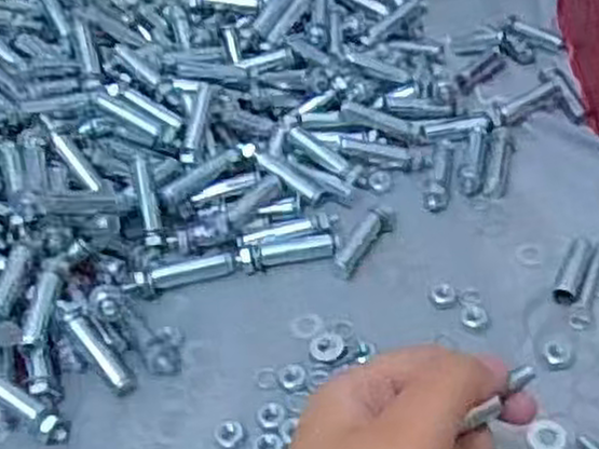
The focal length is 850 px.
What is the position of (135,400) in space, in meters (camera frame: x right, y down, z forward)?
(-0.075, 0.081, 0.392)

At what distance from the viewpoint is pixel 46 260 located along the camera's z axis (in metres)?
0.429

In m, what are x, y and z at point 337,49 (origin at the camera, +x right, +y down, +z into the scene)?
(0.025, -0.115, 0.558)

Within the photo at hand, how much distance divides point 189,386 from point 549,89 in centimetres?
30.0

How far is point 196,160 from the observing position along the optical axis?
0.488 m

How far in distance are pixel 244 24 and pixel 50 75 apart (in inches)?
5.11

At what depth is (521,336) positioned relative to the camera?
39.4cm

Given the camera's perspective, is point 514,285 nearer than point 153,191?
Yes

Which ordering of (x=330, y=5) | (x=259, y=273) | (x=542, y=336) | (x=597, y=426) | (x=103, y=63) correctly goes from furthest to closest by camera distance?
1. (x=330, y=5)
2. (x=103, y=63)
3. (x=259, y=273)
4. (x=542, y=336)
5. (x=597, y=426)

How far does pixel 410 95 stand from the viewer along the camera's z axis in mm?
528

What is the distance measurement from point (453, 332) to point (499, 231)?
3.17 inches

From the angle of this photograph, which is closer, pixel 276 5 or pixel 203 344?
pixel 203 344

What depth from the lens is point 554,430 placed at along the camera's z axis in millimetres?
354

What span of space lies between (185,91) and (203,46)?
0.183 ft

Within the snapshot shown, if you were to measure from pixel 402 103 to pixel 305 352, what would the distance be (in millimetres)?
192

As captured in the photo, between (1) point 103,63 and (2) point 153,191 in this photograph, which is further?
(1) point 103,63

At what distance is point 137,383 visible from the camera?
0.398 m

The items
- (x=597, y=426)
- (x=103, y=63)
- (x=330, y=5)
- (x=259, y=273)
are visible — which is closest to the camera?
(x=597, y=426)

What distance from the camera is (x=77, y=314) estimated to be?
16.26 inches

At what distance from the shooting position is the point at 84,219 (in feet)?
1.480

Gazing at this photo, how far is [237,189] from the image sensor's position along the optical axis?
0.479m

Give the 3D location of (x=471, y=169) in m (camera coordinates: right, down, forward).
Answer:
(0.098, -0.031, 0.480)

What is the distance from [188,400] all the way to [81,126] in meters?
0.193
